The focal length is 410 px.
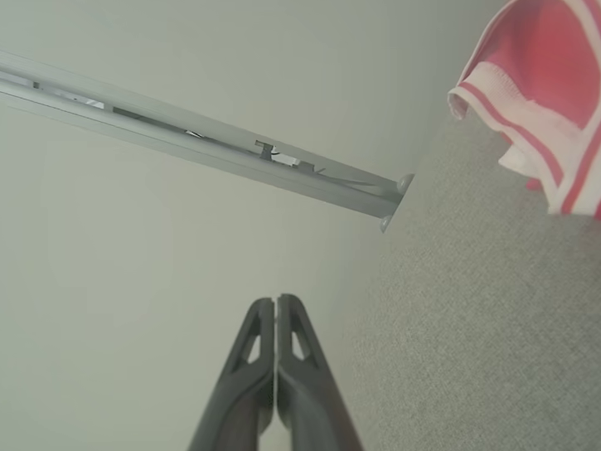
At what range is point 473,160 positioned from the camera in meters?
0.303

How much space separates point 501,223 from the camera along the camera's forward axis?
9.91 inches

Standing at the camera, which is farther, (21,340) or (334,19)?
(21,340)

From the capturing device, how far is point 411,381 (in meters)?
0.287

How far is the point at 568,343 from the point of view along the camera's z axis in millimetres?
183

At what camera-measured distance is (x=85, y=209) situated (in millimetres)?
616

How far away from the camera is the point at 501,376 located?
0.213 m

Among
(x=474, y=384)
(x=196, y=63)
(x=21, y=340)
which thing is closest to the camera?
(x=474, y=384)

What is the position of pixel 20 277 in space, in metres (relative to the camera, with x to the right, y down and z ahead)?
(-0.476, 0.088, 0.658)

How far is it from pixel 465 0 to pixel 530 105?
47.5cm

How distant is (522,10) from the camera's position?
7.66 inches

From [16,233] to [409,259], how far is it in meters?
0.609

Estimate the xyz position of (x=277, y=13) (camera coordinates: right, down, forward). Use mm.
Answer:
(-32, -289, 566)

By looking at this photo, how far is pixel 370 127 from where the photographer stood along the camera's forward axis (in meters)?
0.655

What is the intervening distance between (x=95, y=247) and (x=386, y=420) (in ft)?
1.760

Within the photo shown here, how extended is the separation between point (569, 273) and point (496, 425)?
82mm

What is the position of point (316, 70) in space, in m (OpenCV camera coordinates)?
(0.022, -0.226, 0.606)

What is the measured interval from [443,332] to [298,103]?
17.58 inches

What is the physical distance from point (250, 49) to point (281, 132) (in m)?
0.124

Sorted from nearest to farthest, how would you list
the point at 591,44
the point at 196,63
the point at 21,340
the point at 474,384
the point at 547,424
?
the point at 591,44 < the point at 547,424 < the point at 474,384 < the point at 196,63 < the point at 21,340

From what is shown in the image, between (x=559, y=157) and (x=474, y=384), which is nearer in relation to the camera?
(x=559, y=157)

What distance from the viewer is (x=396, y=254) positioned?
0.385 meters

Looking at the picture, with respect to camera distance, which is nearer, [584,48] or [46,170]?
[584,48]
